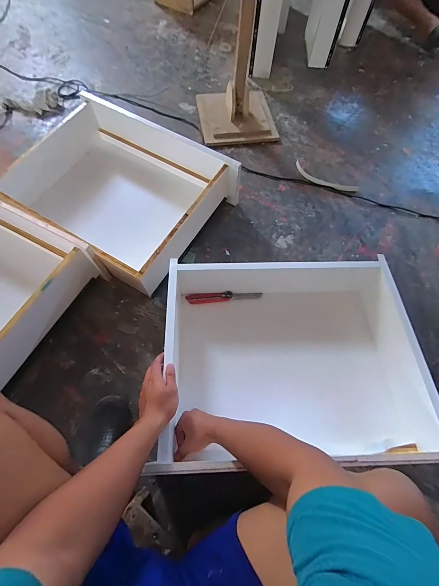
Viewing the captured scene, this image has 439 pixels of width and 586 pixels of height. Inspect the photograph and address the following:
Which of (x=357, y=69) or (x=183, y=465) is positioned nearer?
(x=183, y=465)

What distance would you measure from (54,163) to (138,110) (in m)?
0.462

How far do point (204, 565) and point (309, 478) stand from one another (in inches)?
9.16

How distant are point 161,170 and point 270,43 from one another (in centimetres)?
80.3

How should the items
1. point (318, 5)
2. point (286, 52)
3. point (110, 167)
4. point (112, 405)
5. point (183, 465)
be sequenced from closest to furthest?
point (183, 465)
point (112, 405)
point (110, 167)
point (318, 5)
point (286, 52)

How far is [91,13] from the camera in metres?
1.615

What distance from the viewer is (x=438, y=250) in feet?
3.303

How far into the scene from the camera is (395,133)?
1.259 m

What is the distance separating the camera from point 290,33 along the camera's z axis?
5.288 feet

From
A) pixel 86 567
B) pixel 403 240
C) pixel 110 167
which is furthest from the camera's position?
pixel 110 167

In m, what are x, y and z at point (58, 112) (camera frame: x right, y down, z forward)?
(-0.709, -0.795, 1.257)

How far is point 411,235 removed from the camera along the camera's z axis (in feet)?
3.384

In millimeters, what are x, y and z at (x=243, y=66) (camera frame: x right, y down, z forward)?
(92, -878, 1104)

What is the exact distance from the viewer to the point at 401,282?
972 millimetres

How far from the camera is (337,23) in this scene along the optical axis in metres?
1.304

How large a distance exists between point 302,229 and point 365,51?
1315mm

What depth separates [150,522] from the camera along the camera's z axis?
0.563m

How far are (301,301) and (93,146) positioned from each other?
978mm

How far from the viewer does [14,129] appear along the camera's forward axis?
3.958ft

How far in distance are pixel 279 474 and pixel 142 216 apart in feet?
3.528

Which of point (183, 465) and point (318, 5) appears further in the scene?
point (318, 5)

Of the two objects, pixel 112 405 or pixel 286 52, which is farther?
pixel 286 52

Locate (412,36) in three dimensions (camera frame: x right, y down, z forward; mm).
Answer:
(1080, -1434, 1593)
